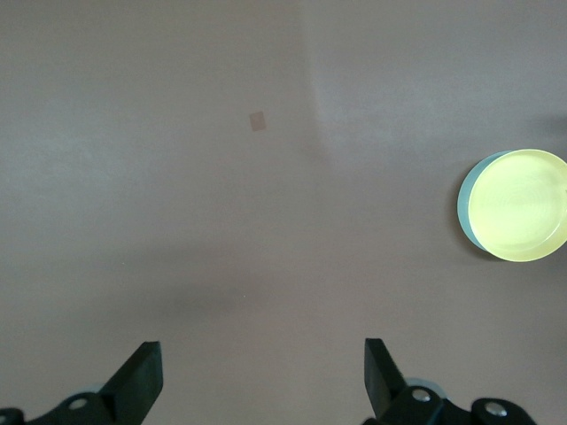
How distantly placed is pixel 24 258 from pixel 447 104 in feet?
2.574

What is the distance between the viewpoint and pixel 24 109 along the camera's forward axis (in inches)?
22.67

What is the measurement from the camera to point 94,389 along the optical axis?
0.637 meters

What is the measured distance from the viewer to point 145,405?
0.440ft

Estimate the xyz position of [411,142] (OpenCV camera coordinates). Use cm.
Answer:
(21.1, -12.4, 57.7)

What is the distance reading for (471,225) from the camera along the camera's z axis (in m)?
0.560

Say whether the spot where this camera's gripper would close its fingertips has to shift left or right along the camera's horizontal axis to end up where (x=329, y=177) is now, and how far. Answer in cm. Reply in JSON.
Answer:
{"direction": "right", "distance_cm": 8.3}

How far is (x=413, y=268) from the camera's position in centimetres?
60.4

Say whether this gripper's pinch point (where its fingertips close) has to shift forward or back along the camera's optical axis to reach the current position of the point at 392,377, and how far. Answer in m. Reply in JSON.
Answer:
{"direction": "back", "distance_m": 0.049}

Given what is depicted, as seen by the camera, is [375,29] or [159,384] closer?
[159,384]

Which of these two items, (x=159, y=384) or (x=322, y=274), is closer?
(x=159, y=384)

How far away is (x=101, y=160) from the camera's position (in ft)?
1.921

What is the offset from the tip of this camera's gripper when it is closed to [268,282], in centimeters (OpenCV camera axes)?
(-2.0, 5.4, 44.5)

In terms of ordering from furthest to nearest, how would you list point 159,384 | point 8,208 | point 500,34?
point 8,208, point 500,34, point 159,384

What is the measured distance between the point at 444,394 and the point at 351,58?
62.3 cm

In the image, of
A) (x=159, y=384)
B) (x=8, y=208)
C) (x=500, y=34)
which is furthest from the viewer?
(x=8, y=208)

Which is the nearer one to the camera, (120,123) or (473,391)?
(120,123)

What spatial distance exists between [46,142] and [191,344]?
1.430ft

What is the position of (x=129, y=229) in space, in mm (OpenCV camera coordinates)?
(-275, 24, 600)

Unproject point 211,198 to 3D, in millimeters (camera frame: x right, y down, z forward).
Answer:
(-129, -30, 592)

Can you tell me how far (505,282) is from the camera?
1.990ft

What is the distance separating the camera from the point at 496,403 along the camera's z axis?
0.314 ft

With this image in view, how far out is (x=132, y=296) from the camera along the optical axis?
61.6 centimetres

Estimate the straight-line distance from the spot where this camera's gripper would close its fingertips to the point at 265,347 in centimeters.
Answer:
49.5

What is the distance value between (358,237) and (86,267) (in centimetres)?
48.6

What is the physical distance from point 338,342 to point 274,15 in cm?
57.1

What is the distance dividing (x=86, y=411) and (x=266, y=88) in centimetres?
54.1
